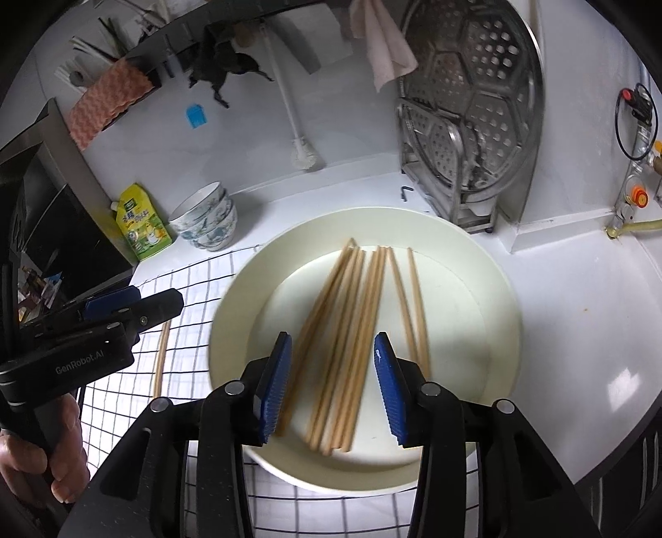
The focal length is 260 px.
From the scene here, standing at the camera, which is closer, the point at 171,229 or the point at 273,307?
the point at 273,307

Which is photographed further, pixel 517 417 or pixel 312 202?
pixel 312 202

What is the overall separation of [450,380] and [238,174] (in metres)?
0.492

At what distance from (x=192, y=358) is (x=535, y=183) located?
0.508 metres

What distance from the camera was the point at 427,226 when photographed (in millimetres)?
267

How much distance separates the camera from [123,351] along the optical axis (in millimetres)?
81

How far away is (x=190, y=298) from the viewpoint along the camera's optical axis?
0.375m

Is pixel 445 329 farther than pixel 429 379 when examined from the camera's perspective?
Yes

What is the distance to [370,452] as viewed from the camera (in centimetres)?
18.0

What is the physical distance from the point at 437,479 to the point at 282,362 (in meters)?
0.073

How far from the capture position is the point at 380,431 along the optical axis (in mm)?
190

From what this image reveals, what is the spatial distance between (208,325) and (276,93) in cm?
39.2

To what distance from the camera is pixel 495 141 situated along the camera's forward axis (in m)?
0.186

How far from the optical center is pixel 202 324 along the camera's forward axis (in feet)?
1.108

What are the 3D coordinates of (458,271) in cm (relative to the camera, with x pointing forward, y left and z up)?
(26.2, -14.2, 1.2)

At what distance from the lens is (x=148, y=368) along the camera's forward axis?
1.011ft

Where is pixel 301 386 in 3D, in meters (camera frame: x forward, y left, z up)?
(0.231, 0.030, -0.101)

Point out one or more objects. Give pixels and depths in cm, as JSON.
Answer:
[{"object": "rack", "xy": [456, 162], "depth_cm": 24.0}, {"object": "yellow pouch", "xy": [142, 222], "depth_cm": 45.9}, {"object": "cream round basin", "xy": [492, 282], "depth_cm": 21.0}]
